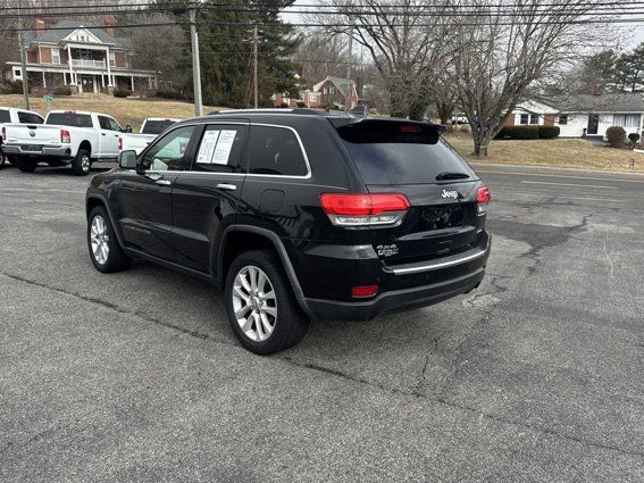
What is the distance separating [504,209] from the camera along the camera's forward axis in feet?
39.1

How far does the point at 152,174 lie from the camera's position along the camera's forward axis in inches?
200

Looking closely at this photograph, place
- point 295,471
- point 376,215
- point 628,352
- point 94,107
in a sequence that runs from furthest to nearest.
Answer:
point 94,107 > point 628,352 > point 376,215 > point 295,471

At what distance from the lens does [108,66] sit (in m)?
67.5

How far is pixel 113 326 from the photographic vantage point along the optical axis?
4.55 metres

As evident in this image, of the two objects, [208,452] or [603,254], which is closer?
[208,452]

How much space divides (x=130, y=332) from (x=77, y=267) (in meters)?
2.32

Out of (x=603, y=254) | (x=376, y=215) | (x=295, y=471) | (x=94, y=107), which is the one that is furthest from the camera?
(x=94, y=107)

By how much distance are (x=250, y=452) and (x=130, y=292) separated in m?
3.07

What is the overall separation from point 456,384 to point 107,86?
2808 inches

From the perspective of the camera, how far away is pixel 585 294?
5.68m

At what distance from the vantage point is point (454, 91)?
29193 mm

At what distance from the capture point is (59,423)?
3.10m

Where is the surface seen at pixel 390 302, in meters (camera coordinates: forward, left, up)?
(3.60, -0.46, -0.41)

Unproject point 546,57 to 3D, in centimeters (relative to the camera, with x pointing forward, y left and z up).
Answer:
(2723, -1151, 942)

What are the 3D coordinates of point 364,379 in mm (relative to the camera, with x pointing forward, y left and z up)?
(3691, -287, -937)

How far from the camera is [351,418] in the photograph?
3196mm

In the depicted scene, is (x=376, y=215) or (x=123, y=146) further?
(x=123, y=146)

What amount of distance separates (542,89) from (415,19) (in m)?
8.76

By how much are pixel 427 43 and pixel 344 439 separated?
1208 inches

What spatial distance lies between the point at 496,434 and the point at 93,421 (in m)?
2.30

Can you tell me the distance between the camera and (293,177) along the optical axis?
3737 millimetres
